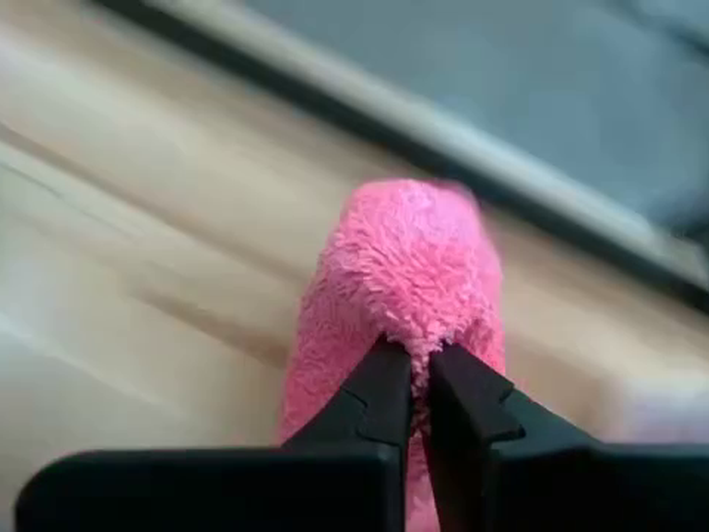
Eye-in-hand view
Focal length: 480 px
**Question:** Which is farther from the spot the photo was taken from, the pink towel or the surface at (652,36)? Answer in a sentence.
**Answer:** I'd go with the surface at (652,36).

**Question:** is the surface at (240,58) closer than 16 cm to the camera
**Answer:** no

**Question:** What is the direct line distance between the surface at (182,226) and the surface at (240,296)? Answer in a sentence.
**Answer:** It comes to 5.2 cm.

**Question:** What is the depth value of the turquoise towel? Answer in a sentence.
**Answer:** The camera can't see the turquoise towel from here.

